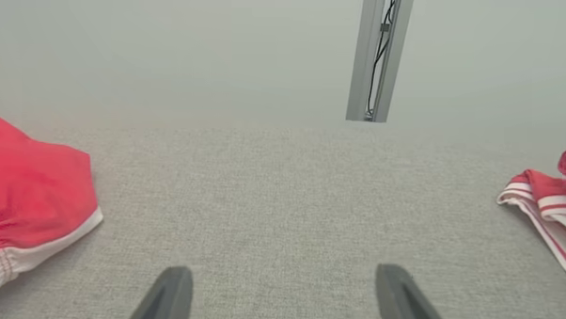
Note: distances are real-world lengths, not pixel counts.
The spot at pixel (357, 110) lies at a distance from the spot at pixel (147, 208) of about 562 millimeters.
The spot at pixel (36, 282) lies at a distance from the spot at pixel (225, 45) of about 588 millimeters.
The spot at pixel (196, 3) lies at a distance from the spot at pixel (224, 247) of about 565 millimeters.
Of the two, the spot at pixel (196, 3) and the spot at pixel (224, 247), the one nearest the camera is the spot at pixel (224, 247).
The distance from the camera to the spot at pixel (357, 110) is 799 millimeters.
